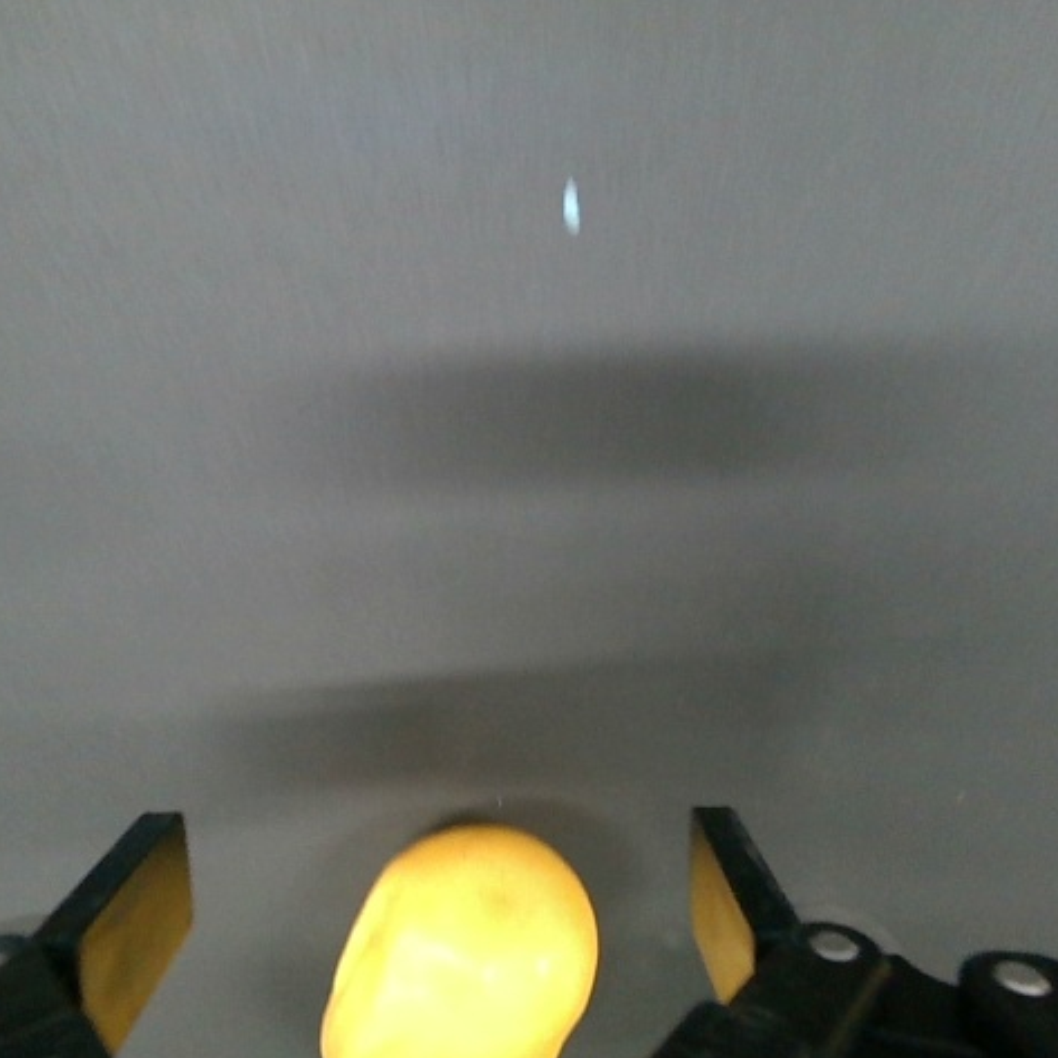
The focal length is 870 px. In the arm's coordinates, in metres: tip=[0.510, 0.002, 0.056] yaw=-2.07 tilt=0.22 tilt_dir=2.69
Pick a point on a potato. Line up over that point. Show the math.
Potato: pixel (457, 953)
Going straight down, the gripper lands at: (454, 702)
Gap right in the image ≈ 0.000 m
Gap up in the image ≈ -0.049 m
Image right, in the arm's axes = (cos(yaw), sin(yaw)) = (cos(-2.07), sin(-2.07)) = (-0.479, -0.878)
Image up, in the arm's axes = (-sin(yaw), cos(yaw)) = (0.878, -0.479)
Move = gap right * image right + gap up * image up = 0.000 * (-0.479, -0.878) + (-0.049) * (0.878, -0.479) = (-0.043, 0.023) m
Goal = tip + move = (0.510, 0.002) + (-0.043, 0.023) = (0.467, 0.025) m
Length of the move = sqrt((-0.043)^2 + 0.023^2) = 0.049 m
Lined up before the move (within 0.02 m)? 0.049 >= 0.02, so no
